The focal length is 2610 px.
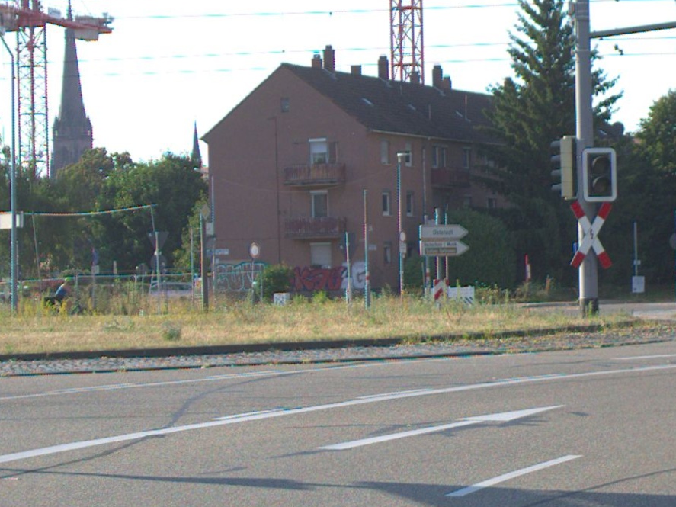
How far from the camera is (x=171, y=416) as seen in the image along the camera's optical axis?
23.7 meters

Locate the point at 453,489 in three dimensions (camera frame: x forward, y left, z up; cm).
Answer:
(1700, -75, -152)

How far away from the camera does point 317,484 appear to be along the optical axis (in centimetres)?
1737

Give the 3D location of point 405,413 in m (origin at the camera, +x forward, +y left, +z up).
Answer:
(23.77, -0.61, -1.45)

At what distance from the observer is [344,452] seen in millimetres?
19800

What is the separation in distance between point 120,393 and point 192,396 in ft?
2.62

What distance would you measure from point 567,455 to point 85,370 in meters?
12.5

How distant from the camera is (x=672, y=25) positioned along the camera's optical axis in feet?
159

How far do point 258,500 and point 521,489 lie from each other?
1.79 m

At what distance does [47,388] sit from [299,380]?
2799mm

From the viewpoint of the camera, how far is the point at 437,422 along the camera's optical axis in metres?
22.8

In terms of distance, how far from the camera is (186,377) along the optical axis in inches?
1163

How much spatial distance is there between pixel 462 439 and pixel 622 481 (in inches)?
136

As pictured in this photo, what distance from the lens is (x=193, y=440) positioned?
827 inches

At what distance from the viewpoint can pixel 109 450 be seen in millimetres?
20190

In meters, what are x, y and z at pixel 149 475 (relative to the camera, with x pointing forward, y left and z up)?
(18.19, 1.31, -1.54)

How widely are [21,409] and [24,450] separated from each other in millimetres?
4503

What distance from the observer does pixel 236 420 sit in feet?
76.5
